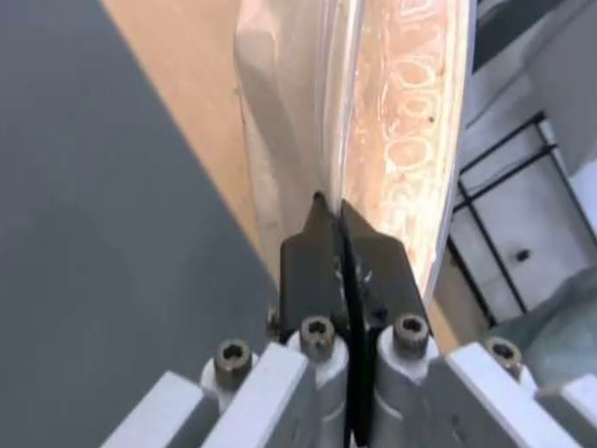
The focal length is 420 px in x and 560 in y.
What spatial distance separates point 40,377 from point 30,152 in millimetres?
114

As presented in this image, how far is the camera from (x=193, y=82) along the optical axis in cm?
42.3

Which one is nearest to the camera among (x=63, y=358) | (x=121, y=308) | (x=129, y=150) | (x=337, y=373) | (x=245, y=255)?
(x=337, y=373)

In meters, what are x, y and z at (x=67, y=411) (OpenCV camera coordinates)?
(-0.137, 0.083, 0.248)

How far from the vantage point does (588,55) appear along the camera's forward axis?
1.451 meters

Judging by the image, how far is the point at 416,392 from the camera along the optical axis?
0.095 meters

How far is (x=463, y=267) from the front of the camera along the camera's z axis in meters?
2.809

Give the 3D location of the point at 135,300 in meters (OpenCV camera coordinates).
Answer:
(-0.116, 0.041, 0.301)

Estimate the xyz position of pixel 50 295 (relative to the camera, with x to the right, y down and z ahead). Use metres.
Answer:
(-0.155, 0.034, 0.261)

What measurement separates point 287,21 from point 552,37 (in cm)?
178.5

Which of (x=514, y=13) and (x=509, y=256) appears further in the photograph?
(x=509, y=256)

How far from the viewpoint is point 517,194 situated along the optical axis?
256.0 centimetres

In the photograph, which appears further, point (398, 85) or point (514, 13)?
point (514, 13)

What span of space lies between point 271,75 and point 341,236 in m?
0.066

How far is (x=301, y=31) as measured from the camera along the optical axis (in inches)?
6.13

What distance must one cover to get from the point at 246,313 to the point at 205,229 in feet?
0.216

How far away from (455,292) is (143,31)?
259.2 cm

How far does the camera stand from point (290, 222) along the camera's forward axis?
0.184 meters

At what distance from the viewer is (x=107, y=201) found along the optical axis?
31.1cm

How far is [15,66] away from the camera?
29.3 cm

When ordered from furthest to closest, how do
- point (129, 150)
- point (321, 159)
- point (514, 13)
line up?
point (514, 13) > point (129, 150) > point (321, 159)

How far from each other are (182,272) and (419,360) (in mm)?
268

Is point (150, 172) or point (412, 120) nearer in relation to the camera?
point (412, 120)
